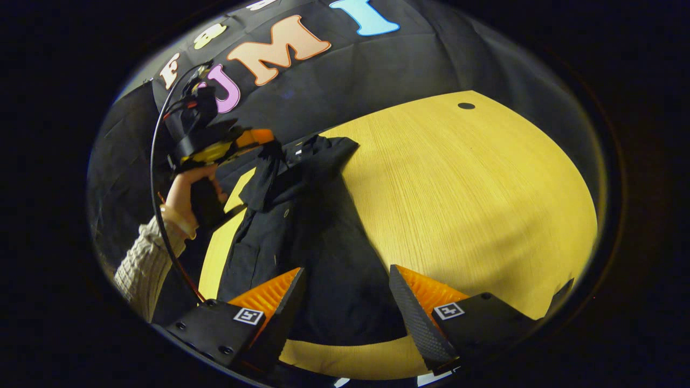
Query: Distance of pixel (482, 132) from the lens? No need to be exact.
Result: approximately 27 centimetres
Query: If I'm looking through this camera, how far away is pixel (343, 191)? No need to be exact.
Result: approximately 34 centimetres
Query: how far is it pixel (318, 192) to pixel (343, 191)
No need to be exact.
Result: approximately 6 centimetres
Query: What's the z-distance of pixel (378, 79) from the camera? No need to be exact.
Result: approximately 47 centimetres
Query: how about pixel (358, 134), is it farther than 70 centimetres from the camera
Result: nope
